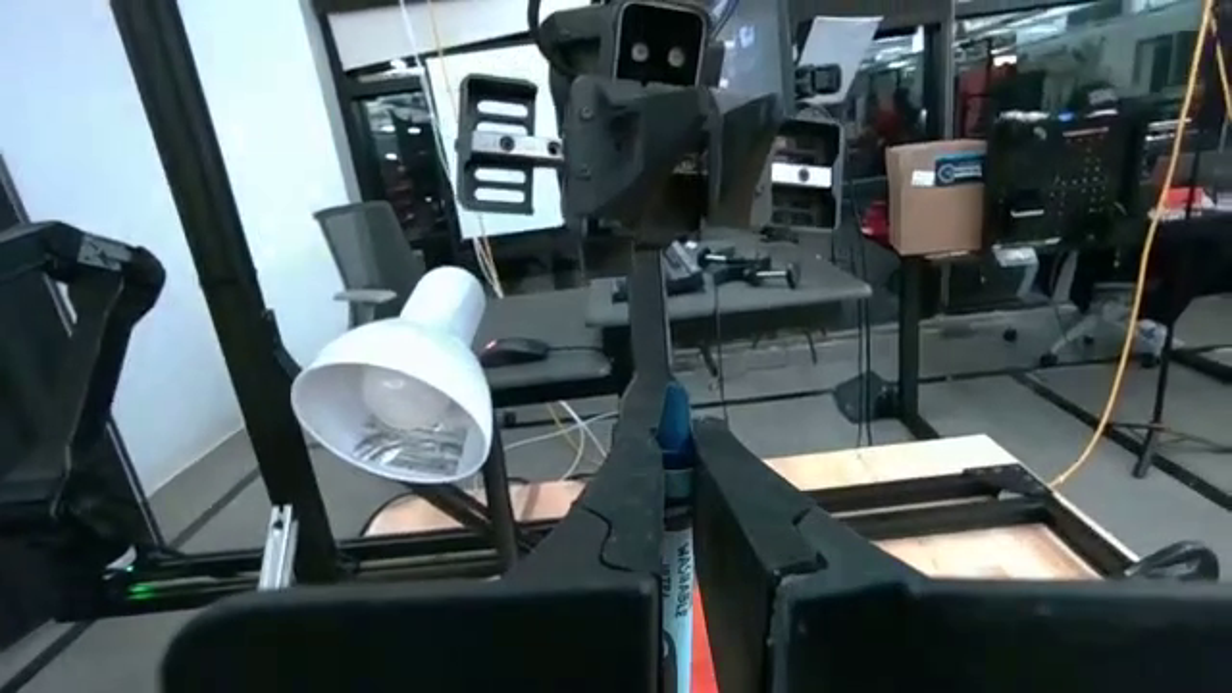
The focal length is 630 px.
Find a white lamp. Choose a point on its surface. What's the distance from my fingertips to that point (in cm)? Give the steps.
Where the fingertips would meet: at (688, 452), depth ≈ 10.9 cm
White lamp: at (391, 397), depth ≈ 42.5 cm
Ahead = object depth − fingertip depth = 42.5 − 10.9 = 31.6 cm
Right of the fingertips ≈ -17.2 cm
Down from the fingertips ≈ 1.7 cm
Straight-line distance = √(ahead² + right² + down²) = √(31.6² + (-17.2)² + 1.7²) = 36.0 cm
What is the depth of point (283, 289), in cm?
291.2
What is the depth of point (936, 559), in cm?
57.8
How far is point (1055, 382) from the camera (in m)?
2.764
